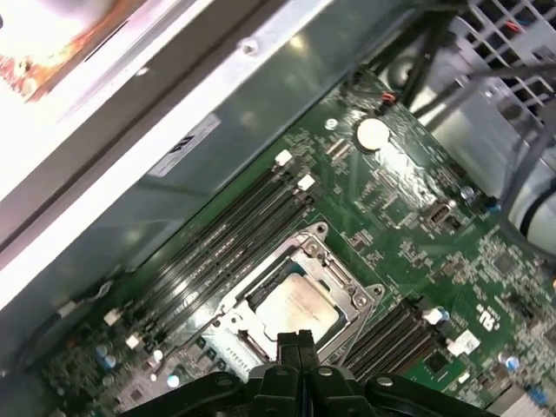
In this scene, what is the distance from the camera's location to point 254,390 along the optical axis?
0.11 m

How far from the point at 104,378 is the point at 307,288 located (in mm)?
150

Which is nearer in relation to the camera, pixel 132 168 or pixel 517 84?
pixel 132 168

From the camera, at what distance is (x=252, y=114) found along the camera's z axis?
0.15 m

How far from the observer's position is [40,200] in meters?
0.08

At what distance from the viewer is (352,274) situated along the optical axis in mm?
227

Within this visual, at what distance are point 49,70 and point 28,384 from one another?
0.21 m

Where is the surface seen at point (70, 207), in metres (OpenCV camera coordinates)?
(-0.049, -0.001, 0.081)

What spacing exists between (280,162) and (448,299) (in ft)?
0.47

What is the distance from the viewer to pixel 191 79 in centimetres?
7.9

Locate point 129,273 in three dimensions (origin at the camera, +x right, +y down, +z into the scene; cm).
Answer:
(-9.7, 4.0, 22.8)

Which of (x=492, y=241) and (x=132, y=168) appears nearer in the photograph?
(x=132, y=168)

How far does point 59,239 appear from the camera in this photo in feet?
0.27

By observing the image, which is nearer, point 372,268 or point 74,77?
point 372,268

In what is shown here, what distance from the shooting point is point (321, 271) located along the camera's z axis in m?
0.22

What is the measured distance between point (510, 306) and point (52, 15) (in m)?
0.38

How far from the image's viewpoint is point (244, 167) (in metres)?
0.23

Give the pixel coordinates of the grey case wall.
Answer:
(218, 164)
